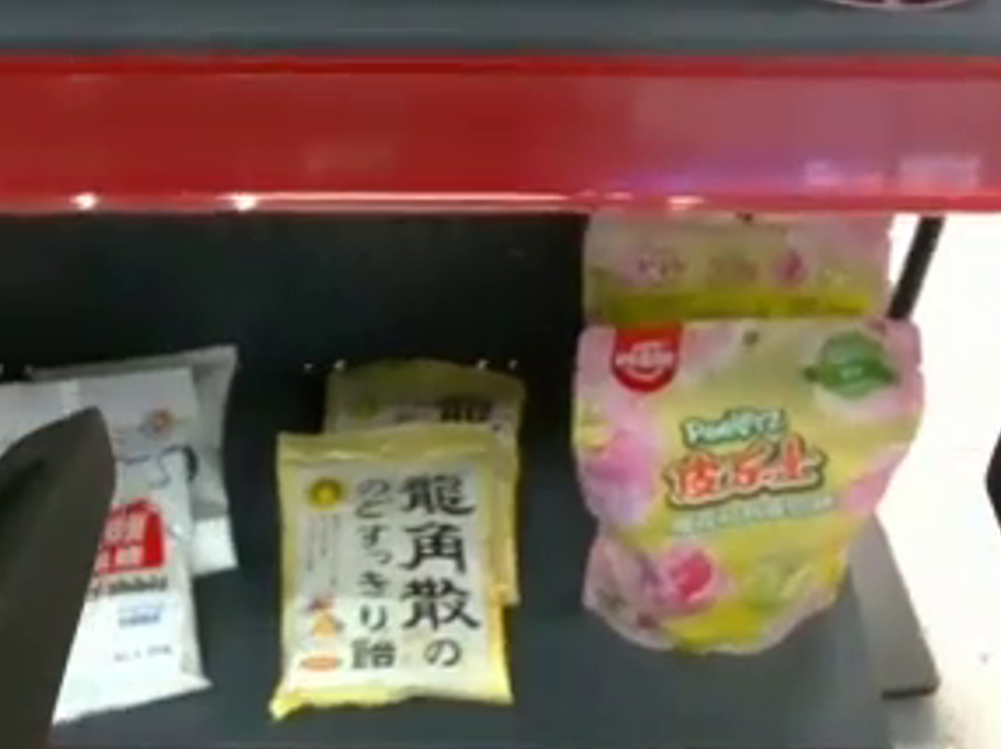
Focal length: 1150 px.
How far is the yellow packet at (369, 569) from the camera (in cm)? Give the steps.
Physical span ≈ 12.2 cm
Endpoints: (283, 572), (490, 565)
Span in pixels = √((490 − 283)² + (572 − 565)²) = 207 px
Distance = focal length × physical span / span in pixels = 1150 × 12.2 / 207 = 67.8 cm
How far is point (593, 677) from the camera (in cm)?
66.4
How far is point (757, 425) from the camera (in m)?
0.571
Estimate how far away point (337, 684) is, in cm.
63.1
